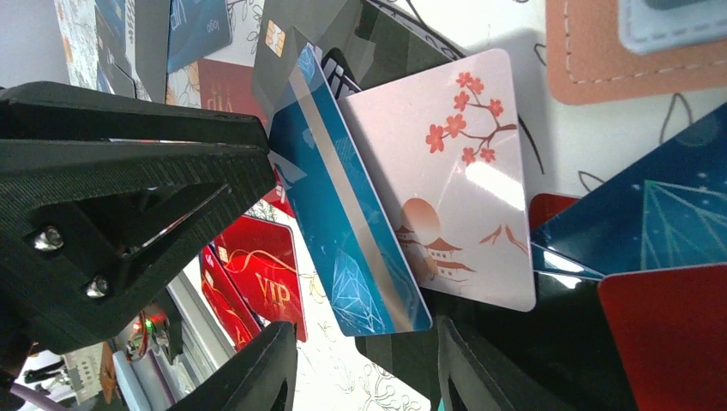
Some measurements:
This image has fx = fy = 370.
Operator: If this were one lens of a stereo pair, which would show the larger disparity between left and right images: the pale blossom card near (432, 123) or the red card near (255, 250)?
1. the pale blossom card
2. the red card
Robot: 1. the pale blossom card
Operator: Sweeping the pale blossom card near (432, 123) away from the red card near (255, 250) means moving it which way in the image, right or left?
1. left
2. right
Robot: 2. right
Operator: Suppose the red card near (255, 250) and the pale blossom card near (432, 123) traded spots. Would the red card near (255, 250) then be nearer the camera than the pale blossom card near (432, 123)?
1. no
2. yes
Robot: 2. yes
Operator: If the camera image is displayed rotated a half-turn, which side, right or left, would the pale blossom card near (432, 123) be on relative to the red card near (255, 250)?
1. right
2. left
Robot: 2. left
